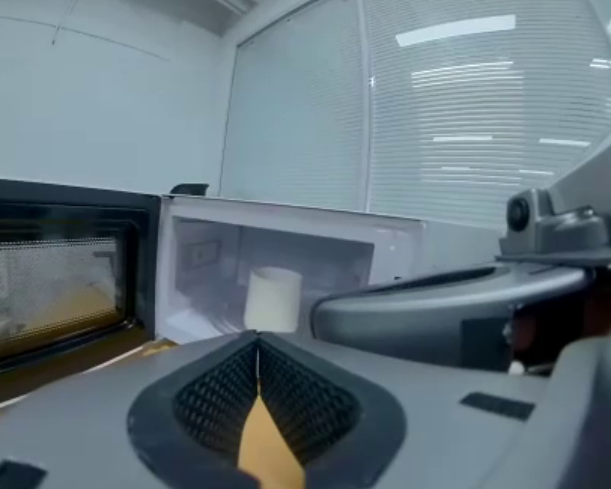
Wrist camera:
**How far back from the lens is the cream cup @ x=274, y=297? (in inches) Format: JSON**
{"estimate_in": 13.0}

**Which is at less depth: point x=112, y=54 or point x=182, y=63? Format: JSON**
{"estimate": "point x=112, y=54"}

**Give the depth of point x=130, y=124 relative to the camera. (in inches) Format: JSON**
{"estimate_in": 48.1}

